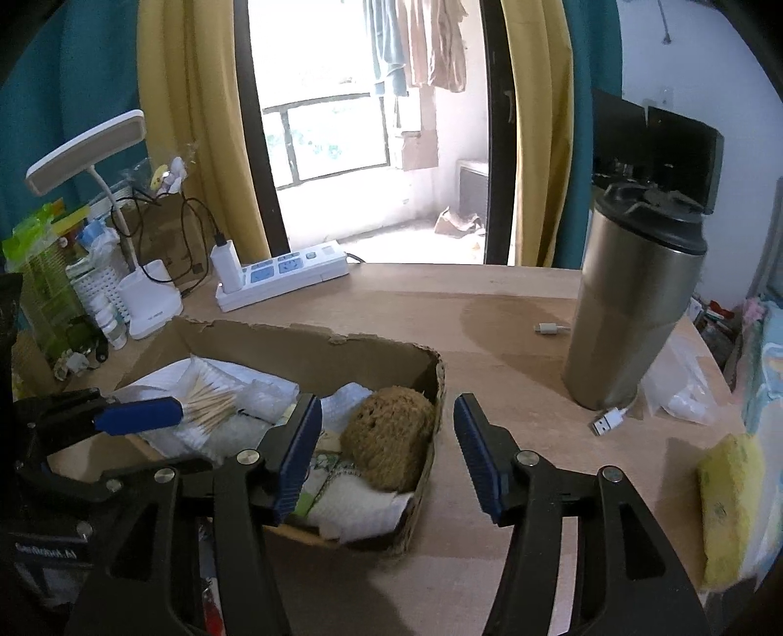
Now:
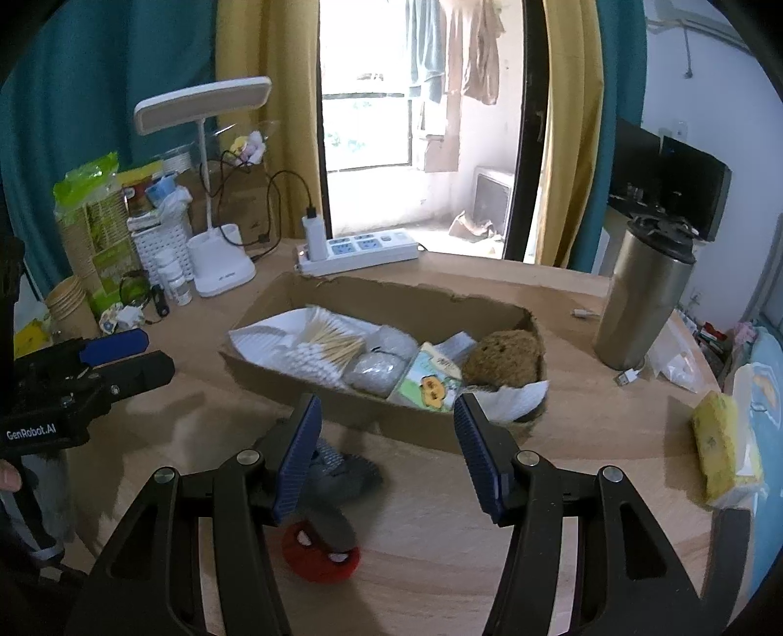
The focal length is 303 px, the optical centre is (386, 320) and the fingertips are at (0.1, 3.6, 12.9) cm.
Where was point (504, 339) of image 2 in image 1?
[381, 406]
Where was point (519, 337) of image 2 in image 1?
[398, 406]
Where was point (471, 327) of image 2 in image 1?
[366, 374]
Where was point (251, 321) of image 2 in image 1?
[135, 377]
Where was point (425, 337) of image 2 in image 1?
[314, 388]
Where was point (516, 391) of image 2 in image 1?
[368, 500]
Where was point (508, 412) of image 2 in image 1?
[348, 529]
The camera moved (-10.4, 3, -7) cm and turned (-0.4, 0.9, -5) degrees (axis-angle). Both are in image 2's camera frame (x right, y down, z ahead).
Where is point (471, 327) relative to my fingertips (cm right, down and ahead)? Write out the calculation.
Same point in image 1: (366, 374)
Lens distortion: small
Without the rotation = (366, 374) rotated by (0.4, -0.9, 5) degrees = (357, 370)
Shift in x = 357 - 471 = -114 px
Pixels from centre = 357 - 386 = -29 px
Depth = (focal length * move right - pixels from centre * move ahead) / shift = (303 * (-10.4) - (-29) * (-7)) / (-114) = (-3151.2 - 203) / (-114) = -3354.2 / (-114) = 29.4 cm
Right of the camera ≈ 8.5 cm
Down from the camera ≈ 0.8 cm
From the fingertips = (right, down, depth) - fingertips = (8.5, 0.8, 29.4) - (0.1, 3.6, 12.9) = (8.4, -2.8, 16.5) cm
Would the fingertips close on that exact spot? no
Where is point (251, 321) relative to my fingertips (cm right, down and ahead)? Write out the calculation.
Same point in image 1: (135, 377)
Lens distortion: too large to triangulate
Depth by eye ≈ 27.5 cm
Right of the camera ≈ -13.2 cm
Down from the camera ≈ 0.1 cm
From the fingertips = (right, down, depth) - fingertips = (-13.2, 0.1, 27.5) - (0.1, 3.6, 12.9) = (-13.3, -3.5, 14.6) cm
Would the fingertips close on that exact spot? no
